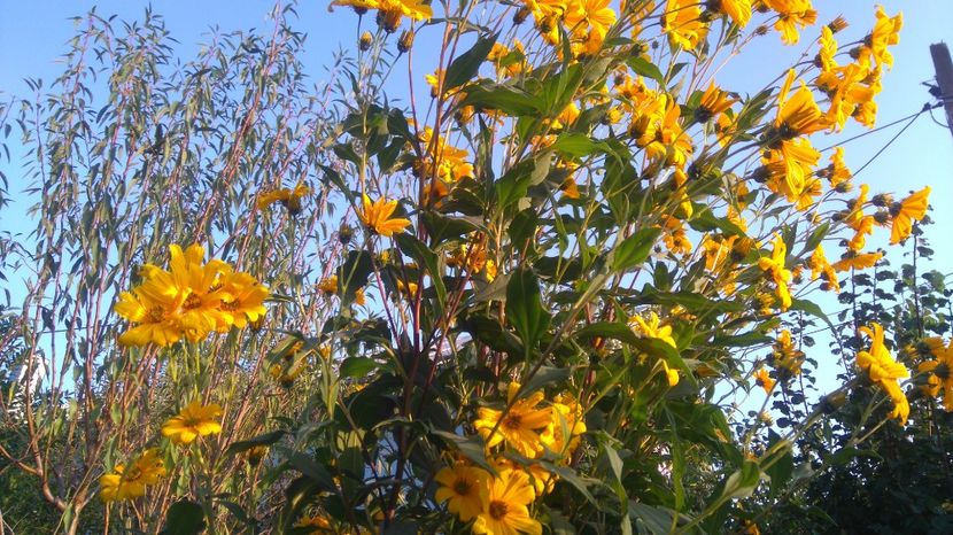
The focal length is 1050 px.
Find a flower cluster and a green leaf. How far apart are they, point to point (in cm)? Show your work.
Flower cluster: at (188, 300), depth: about 88.8 cm
Green leaf: at (526, 307), depth: about 91.8 cm
Gap across the image: about 28.6 cm
Depth gap = 91.8 - 88.8 = 3.0 cm
Total distance = sqrt(gap across the image^2 + depth gap^2) = sqrt(28.6^2 + 3.0^2) = 28.8 cm
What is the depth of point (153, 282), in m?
0.87
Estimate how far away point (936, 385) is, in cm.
128.1
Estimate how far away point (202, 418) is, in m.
1.01
